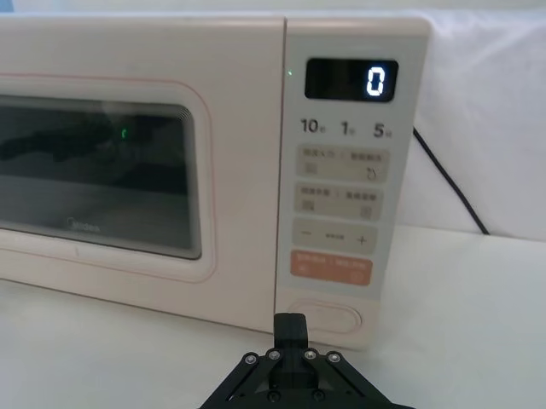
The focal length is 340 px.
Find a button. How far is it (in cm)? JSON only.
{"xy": [333, 236], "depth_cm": 23.7}
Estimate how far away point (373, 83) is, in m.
0.195
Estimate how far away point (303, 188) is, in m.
0.229
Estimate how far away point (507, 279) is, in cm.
39.8
